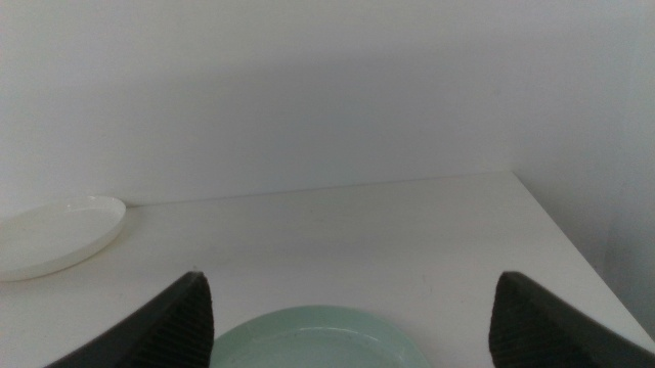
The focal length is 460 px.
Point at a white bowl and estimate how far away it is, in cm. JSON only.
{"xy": [51, 235], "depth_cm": 62.4}
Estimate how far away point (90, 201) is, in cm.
68.1
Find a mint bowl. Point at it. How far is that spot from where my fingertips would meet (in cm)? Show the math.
Where the fingertips would meet: at (349, 311), depth ≈ 11.9 cm
Mint bowl: at (318, 342), depth ≈ 37.6 cm
Ahead = object depth − fingertip depth = 37.6 − 11.9 = 25.7 cm
Right of the fingertips ≈ -0.9 cm
Down from the fingertips ≈ 9.5 cm
Straight-line distance = √(ahead² + right² + down²) = √(25.7² + (-0.9)² + 9.5²) = 27.4 cm
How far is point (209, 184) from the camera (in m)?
0.67
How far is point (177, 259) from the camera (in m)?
0.53
